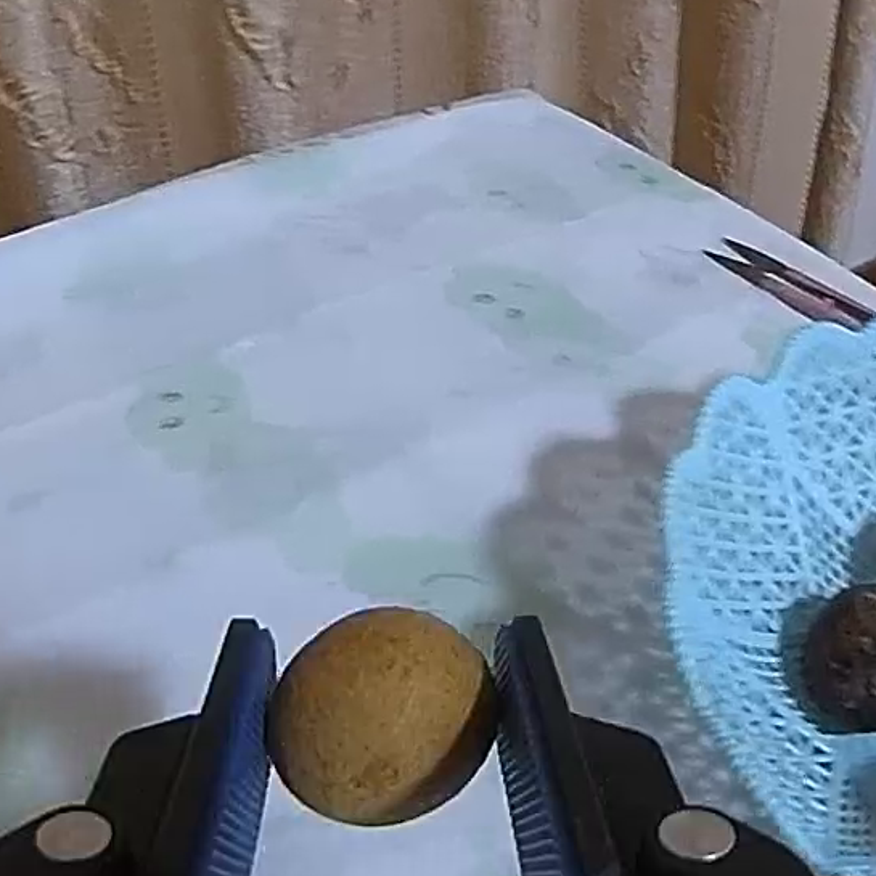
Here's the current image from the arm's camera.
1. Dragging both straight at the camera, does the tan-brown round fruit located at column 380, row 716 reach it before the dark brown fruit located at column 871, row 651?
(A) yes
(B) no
A
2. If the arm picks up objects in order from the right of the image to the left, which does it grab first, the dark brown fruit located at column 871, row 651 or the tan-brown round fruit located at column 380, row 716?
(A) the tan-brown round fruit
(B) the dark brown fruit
B
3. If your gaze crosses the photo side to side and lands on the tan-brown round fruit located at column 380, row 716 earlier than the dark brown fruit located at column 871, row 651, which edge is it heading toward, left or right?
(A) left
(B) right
B
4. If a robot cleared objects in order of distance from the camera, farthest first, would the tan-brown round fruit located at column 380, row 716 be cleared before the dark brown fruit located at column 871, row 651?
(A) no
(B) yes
A
